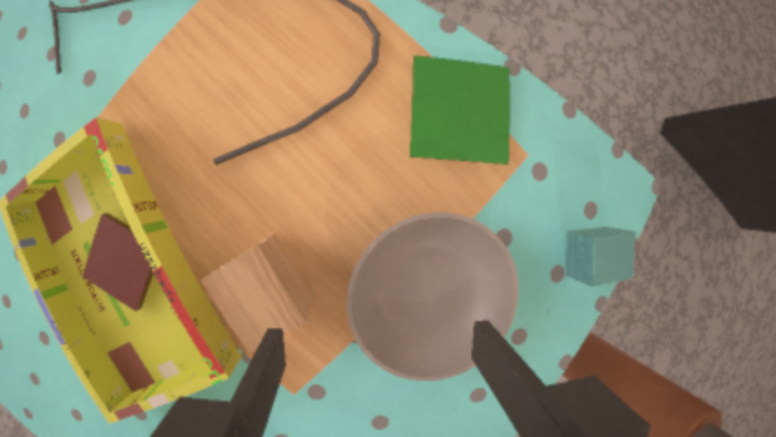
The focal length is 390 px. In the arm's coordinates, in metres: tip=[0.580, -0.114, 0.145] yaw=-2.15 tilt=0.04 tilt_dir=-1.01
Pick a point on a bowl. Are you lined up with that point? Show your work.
Bowl: pixel (430, 294)
Going straight down, the gripper lands at: (366, 285)
Error right in the image: about 0.044 m
Error up in the image: about -0.011 m
Image right, in the arm's axes = (cos(yaw), sin(yaw)) = (cos(-2.15), sin(-2.15)) = (-0.547, -0.837)
Image up, in the arm's axes = (-sin(yaw), cos(yaw)) = (0.837, -0.547)
Move = error right * image right + error up * image up = 0.044 * (-0.547, -0.837) + (-0.011) * (0.837, -0.547) = (-0.033, -0.031) m
Target = tip + move = (0.580, -0.114) + (-0.033, -0.031) = (0.547, -0.145) m
Length of the move = sqrt((-0.033)^2 + (-0.031)^2) = 0.045 m
Lined up (within 0.02 m)? 0.045 >= 0.02, so no
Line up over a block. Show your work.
Block: pixel (260, 292)
Going straight down, the gripper lands at: (366, 285)
Error right in the image: about -0.059 m
Error up in the image: about 0.008 m
Image right, in the arm's axes = (cos(yaw), sin(yaw)) = (cos(-2.15), sin(-2.15)) = (-0.547, -0.837)
Image up, in the arm's axes = (-sin(yaw), cos(yaw)) = (0.837, -0.547)
Move = error right * image right + error up * image up = -0.059 * (-0.547, -0.837) + 0.008 * (0.837, -0.547) = (0.039, 0.045) m
Target = tip + move = (0.580, -0.114) + (0.039, 0.045) = (0.619, -0.069) m
Length of the move = sqrt(0.039^2 + 0.045^2) = 0.060 m
Already lined up (within 0.02 m)? 0.060 >= 0.02, so no
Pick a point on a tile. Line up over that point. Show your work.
Tile: pixel (459, 111)
Going straight down, the gripper lands at: (366, 285)
Error right in the image: about 0.065 m
Error up in the image: about 0.112 m
Image right, in the arm's axes = (cos(yaw), sin(yaw)) = (cos(-2.15), sin(-2.15)) = (-0.547, -0.837)
Image up, in the arm's axes = (-sin(yaw), cos(yaw)) = (0.837, -0.547)
Move = error right * image right + error up * image up = 0.065 * (-0.547, -0.837) + 0.112 * (0.837, -0.547) = (0.058, -0.116) m
Target = tip + move = (0.580, -0.114) + (0.058, -0.116) = (0.638, -0.230) m
Length of the move = sqrt(0.058^2 + (-0.116)^2) = 0.130 m
Already lined up (within 0.02 m)? 0.130 >= 0.02, so no
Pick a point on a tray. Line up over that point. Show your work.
Tray: pixel (87, 312)
Going straight down, the gripper lands at: (366, 285)
Error right in the image: about -0.219 m
Error up in the image: about -0.031 m
Image right, in the arm's axes = (cos(yaw), sin(yaw)) = (cos(-2.15), sin(-2.15)) = (-0.547, -0.837)
Image up, in the arm's axes = (-sin(yaw), cos(yaw)) = (0.837, -0.547)
Move = error right * image right + error up * image up = -0.219 * (-0.547, -0.837) + (-0.031) * (0.837, -0.547) = (0.094, 0.200) m
Target = tip + move = (0.580, -0.114) + (0.094, 0.200) = (0.674, 0.086) m
Length of the move = sqrt(0.094^2 + 0.200^2) = 0.221 m
Already lined up (within 0.02 m)? 0.221 >= 0.02, so no
